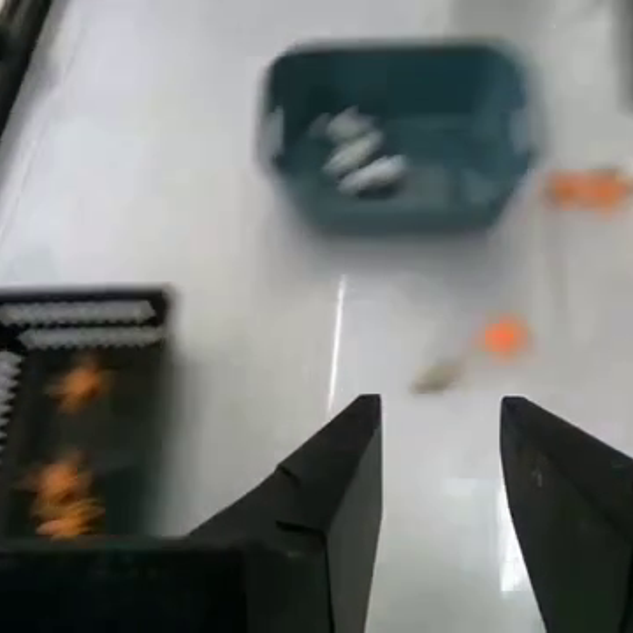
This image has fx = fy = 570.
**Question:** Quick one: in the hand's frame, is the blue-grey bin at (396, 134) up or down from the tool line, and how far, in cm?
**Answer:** Move 4.3 centimetres up.

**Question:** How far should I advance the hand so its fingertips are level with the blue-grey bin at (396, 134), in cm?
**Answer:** Still 30.0 centimetres.

